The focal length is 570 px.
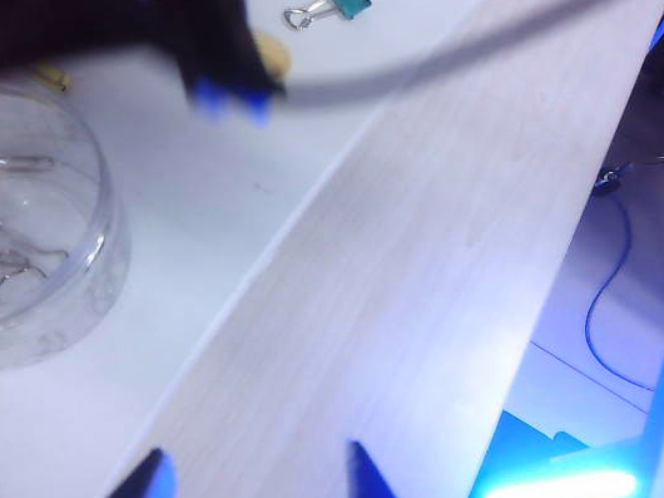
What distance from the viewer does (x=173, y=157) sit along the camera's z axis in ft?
0.908

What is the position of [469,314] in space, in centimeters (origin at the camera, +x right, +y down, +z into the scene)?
(8.3, 3.9, 34.7)

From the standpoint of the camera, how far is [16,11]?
158 millimetres

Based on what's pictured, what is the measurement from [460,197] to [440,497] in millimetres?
179

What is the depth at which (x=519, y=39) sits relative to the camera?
1.404ft

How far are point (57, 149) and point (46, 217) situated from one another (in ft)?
0.114

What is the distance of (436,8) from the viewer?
0.345m

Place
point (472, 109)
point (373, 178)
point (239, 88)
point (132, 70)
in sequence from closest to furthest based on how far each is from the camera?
point (239, 88) < point (132, 70) < point (373, 178) < point (472, 109)

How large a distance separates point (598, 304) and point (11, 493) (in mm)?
1368

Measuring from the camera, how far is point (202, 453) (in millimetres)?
289

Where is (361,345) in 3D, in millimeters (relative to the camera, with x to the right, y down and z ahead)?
(17, 55, 326)

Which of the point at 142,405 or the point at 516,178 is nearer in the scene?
the point at 142,405

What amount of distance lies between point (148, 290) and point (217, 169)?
0.224 ft

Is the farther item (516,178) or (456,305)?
(516,178)

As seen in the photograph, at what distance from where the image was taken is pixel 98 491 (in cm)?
22.4

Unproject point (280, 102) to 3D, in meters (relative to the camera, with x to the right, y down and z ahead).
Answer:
(-0.028, -0.078, 0.300)

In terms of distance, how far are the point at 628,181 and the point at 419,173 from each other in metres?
1.345

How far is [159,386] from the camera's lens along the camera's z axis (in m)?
0.241

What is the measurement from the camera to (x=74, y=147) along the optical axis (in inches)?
10.41

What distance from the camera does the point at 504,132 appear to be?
0.397 m

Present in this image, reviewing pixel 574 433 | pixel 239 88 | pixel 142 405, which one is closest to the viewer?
pixel 239 88

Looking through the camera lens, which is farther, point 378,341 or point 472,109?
point 472,109

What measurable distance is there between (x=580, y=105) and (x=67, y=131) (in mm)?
348
